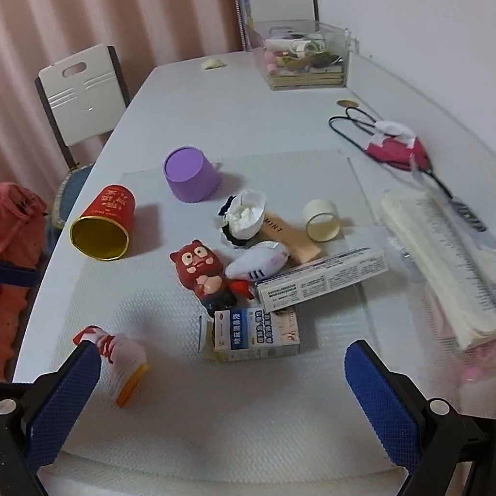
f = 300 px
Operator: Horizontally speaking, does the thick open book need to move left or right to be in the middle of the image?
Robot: Left.
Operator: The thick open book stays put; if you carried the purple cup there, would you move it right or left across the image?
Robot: Right.
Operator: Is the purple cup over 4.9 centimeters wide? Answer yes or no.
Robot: Yes.
